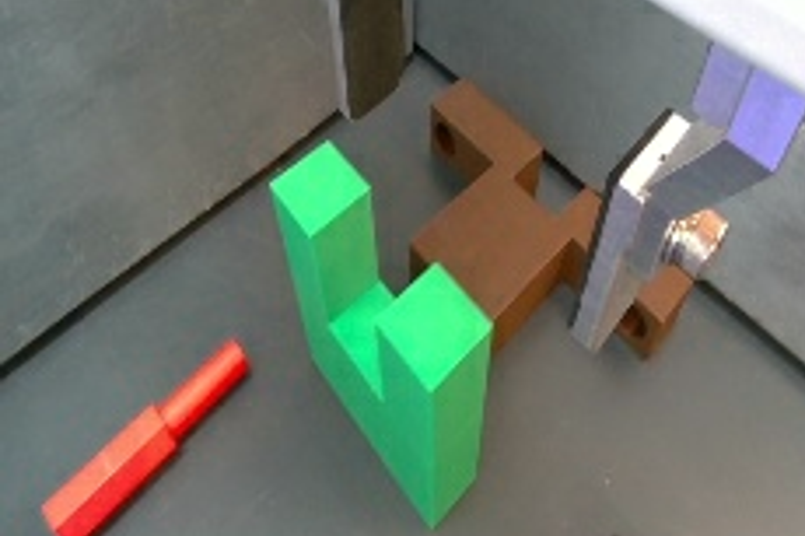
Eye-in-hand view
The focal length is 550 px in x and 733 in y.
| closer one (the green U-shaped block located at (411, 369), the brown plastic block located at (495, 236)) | green U-shaped block |
